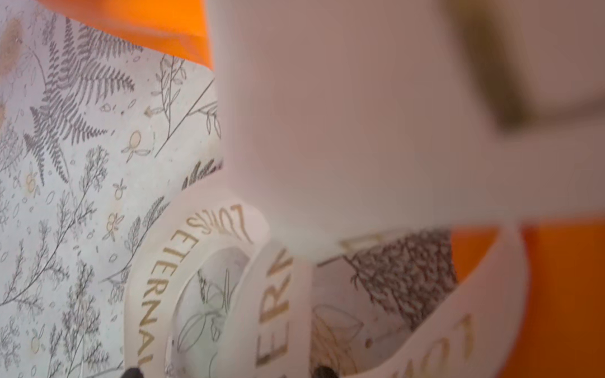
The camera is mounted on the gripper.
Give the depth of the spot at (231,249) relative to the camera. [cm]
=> About 14.5 cm
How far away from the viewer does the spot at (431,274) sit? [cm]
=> About 11.5 cm
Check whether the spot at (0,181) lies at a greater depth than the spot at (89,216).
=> Yes
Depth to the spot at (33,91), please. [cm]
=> About 23.4 cm
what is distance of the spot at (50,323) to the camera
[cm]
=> About 19.6 cm
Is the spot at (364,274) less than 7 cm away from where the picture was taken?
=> No
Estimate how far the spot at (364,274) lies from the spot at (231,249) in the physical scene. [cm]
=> About 5.1 cm
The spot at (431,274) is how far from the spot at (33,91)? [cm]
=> About 26.8 cm
